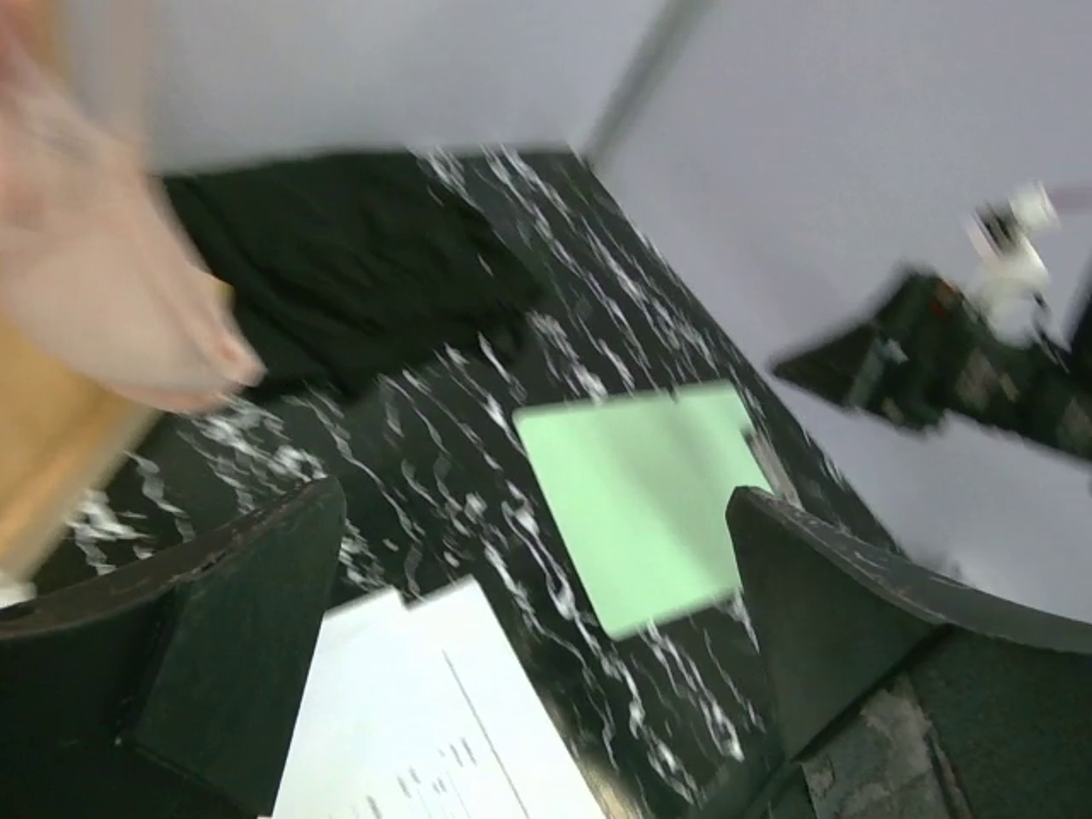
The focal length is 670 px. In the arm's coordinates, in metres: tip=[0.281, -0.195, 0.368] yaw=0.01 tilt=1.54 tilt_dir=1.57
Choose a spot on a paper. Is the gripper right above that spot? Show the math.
Paper: at (406, 732)
Spot straight below the gripper: (299, 777)
Offset right in the picture ≈ 0.062 m
Offset up in the picture ≈ 0.032 m
Picture right, in the arm's axes = (cos(yaw), sin(yaw)) = (cos(0.01), sin(0.01)) = (1.000, 0.010)
Picture up, in the arm's axes = (-sin(yaw), cos(yaw)) = (-0.010, 1.000)
Move = offset right × picture right + offset up × picture up = 0.062 × (1.000, 0.010) + 0.032 × (-0.010, 1.000) = (0.062, 0.033) m
Target = tip + move = (0.281, -0.195) + (0.062, 0.033) = (0.343, -0.162) m
Distance to move = √(0.062² + 0.033²) = 0.070 m
Lined up (within 0.02 m)? 0.070 ≥ 0.02, so no
